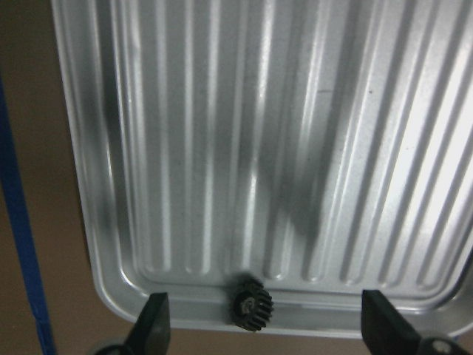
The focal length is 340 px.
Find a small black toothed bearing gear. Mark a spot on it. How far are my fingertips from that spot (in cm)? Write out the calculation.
Where the fingertips would meet: pixel (263, 301), depth ≈ 16.0 cm
Small black toothed bearing gear: pixel (252, 303), depth ≈ 17.5 cm
Forward = object depth - fingertip depth = 17.5 - 16.0 = 1.5 cm
Right of the fingertips ≈ -0.4 cm
Down from the fingertips ≈ 0.6 cm
Distance = √(forward² + right² + down²) = √(1.5² + (-0.4)² + 0.6²) = 1.7 cm
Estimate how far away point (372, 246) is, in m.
0.17
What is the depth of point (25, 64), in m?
0.14
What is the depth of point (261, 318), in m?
0.17
